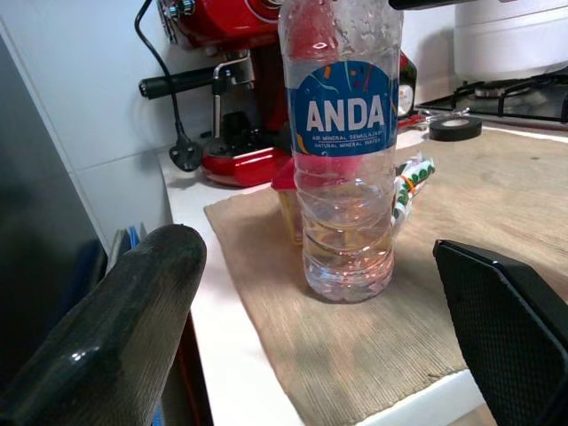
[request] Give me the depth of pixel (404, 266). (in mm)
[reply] 254 mm
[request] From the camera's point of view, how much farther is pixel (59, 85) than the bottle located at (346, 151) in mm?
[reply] 349 mm
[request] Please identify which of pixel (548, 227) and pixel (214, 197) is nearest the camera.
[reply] Pixel (548, 227)
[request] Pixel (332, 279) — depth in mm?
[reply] 226 mm
